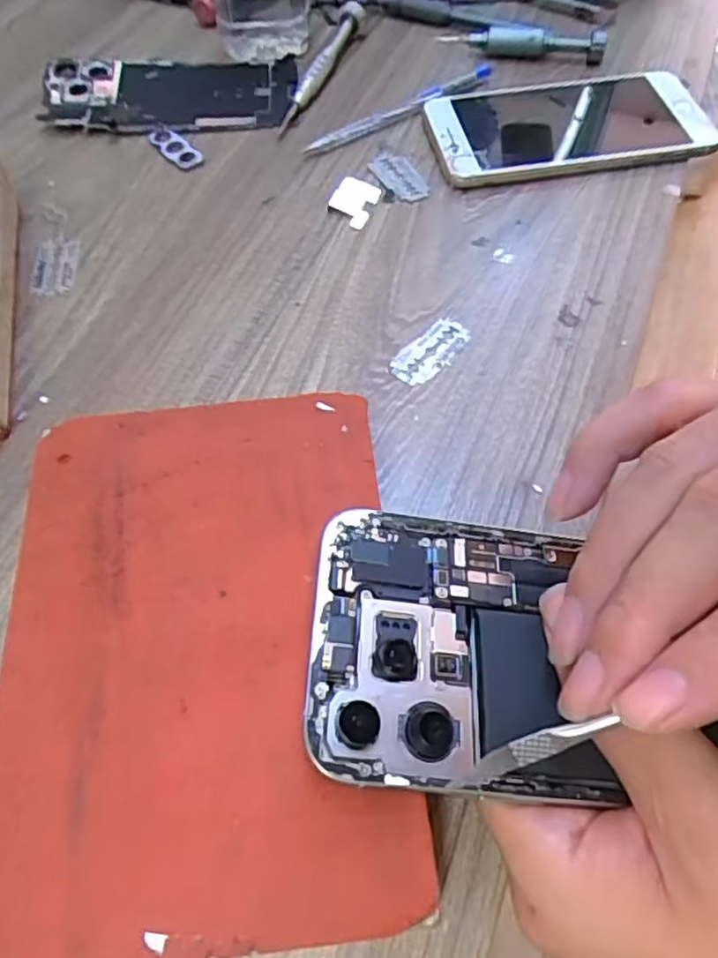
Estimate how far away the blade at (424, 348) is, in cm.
29.8
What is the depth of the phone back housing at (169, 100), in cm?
41.4
